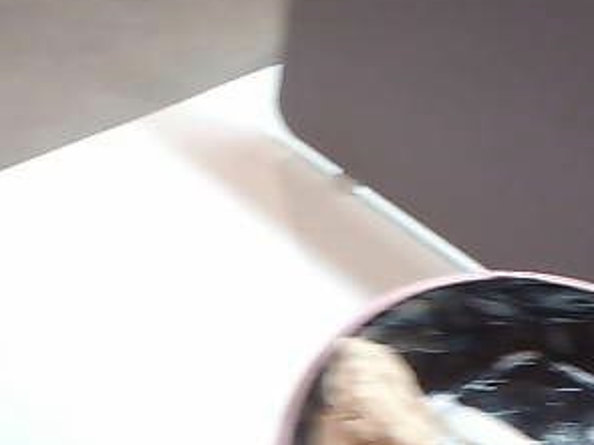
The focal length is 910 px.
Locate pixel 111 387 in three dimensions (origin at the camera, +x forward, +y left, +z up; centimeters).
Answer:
(67.4, 13.5, -12.1)

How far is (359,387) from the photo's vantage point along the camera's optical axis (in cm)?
33.7

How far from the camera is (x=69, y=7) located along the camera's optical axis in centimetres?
258.3

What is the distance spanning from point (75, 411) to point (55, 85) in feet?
5.745

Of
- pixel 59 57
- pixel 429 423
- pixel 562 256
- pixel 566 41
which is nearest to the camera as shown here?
pixel 429 423

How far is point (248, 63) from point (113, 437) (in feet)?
6.442

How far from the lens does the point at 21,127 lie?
6.992 feet

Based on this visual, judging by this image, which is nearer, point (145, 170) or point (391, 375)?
point (391, 375)

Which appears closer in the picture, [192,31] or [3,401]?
[3,401]

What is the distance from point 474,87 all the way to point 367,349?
40.8 centimetres

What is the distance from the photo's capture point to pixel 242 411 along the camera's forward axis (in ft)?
2.206

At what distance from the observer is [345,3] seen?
0.775 m

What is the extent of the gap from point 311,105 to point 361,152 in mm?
67

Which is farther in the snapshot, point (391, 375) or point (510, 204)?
point (510, 204)

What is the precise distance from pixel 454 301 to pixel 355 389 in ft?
0.291

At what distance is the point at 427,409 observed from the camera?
354mm

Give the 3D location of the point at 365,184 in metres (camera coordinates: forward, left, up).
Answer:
(0.850, -0.064, 0.036)

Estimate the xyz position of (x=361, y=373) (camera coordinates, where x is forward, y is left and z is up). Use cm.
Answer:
(34.0, -2.4, -5.6)

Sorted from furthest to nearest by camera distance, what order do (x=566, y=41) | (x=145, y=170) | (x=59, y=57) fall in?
1. (x=59, y=57)
2. (x=145, y=170)
3. (x=566, y=41)

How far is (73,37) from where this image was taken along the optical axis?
2.473 m

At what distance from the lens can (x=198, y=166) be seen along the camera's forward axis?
35.16 inches

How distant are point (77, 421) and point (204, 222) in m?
0.240

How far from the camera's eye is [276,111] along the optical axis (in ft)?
2.945
